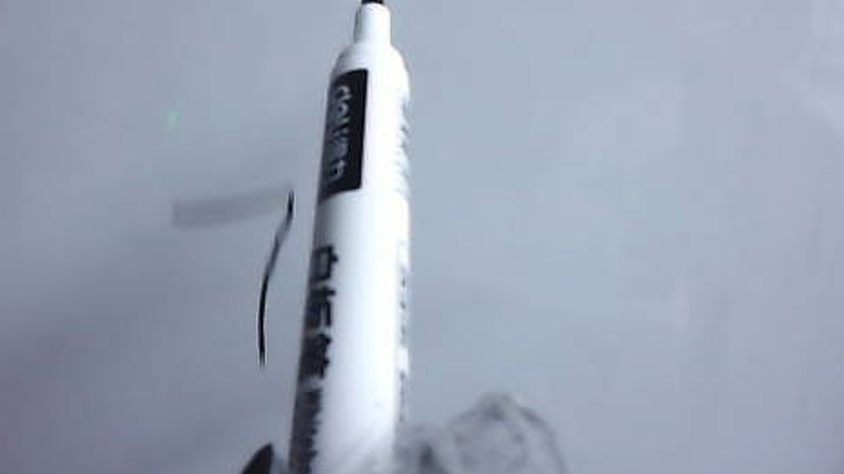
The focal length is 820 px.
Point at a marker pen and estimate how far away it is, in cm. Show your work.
Position in the image: (354, 358)
Edges: (307, 283), (406, 294)
Apparent size = √((406 - 307)² + (294 - 283)²) = 100 px
True size ≈ 1.3 cm
Distance = focal length × true size / apparent size = 820 × 1.3 / 100 = 10.7 cm
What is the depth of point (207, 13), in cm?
38.6
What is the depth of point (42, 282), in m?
0.453
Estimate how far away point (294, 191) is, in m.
0.402
